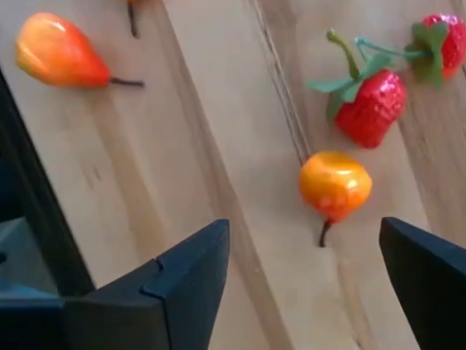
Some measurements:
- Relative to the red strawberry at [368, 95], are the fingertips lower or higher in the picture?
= lower
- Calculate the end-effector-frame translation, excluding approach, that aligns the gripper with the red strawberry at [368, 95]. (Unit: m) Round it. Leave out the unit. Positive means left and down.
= -0.02, -0.04
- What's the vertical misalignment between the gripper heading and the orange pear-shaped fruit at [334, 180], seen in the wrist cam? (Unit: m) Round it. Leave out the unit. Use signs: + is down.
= -0.01
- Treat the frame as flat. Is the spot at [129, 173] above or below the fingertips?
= above
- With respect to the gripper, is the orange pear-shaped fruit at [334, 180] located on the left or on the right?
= right
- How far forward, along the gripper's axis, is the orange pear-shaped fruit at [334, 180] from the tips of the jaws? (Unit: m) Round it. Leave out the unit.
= 0.02
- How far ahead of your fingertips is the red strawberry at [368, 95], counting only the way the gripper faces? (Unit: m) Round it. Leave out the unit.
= 0.03
